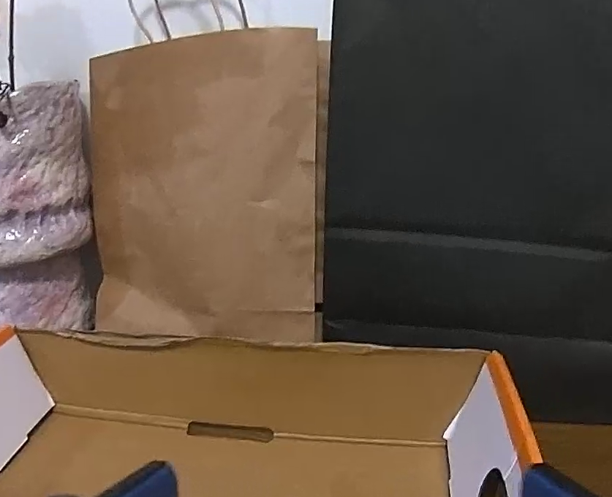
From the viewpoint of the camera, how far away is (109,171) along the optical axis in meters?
0.45

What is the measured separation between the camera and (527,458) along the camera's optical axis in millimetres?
204

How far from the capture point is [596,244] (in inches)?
12.33

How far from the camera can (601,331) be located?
0.32 meters

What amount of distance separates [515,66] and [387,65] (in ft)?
0.26

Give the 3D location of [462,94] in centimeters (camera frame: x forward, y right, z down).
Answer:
(31.6, 9.3, -9.7)

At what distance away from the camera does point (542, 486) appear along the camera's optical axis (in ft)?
0.36

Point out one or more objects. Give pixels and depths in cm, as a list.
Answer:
- black paper bag (510, 177): 32.0 cm

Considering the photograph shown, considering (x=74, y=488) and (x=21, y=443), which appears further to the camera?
(x=21, y=443)

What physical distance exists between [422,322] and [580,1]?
0.781 ft

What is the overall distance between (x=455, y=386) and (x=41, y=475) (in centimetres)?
26.6

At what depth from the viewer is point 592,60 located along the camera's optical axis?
0.946ft

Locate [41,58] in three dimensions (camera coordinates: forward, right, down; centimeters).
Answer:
(48.1, -26.7, -20.1)

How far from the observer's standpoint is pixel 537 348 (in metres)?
0.34

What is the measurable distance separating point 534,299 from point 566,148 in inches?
3.99

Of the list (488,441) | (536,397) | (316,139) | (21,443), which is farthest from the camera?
(316,139)

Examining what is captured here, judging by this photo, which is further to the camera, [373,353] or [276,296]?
[276,296]

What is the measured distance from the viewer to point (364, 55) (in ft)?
1.06
